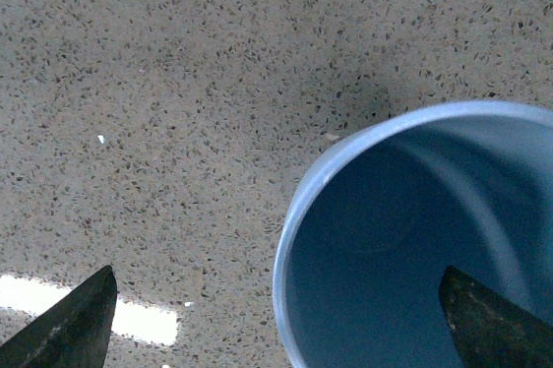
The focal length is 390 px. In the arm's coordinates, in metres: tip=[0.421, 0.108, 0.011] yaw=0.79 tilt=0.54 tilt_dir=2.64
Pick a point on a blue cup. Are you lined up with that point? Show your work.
Blue cup: pixel (440, 186)
Going straight down, the gripper lands at: (271, 280)
Offset right in the picture ≈ 0.065 m
Offset up in the picture ≈ 0.028 m
Picture right, in the arm's axes = (cos(yaw), sin(yaw)) = (cos(0.79), sin(0.79)) = (0.704, 0.710)
Picture up, in the arm's axes = (-sin(yaw), cos(yaw)) = (-0.710, 0.704)
Move = offset right × picture right + offset up × picture up = 0.065 × (0.704, 0.710) + 0.028 × (-0.710, 0.704) = (0.026, 0.066) m
Target = tip + move = (0.421, 0.108) + (0.026, 0.066) = (0.447, 0.174) m
Distance to move = √(0.026² + 0.066²) = 0.071 m
Lined up (within 0.02 m)? 0.071 ≥ 0.02, so no
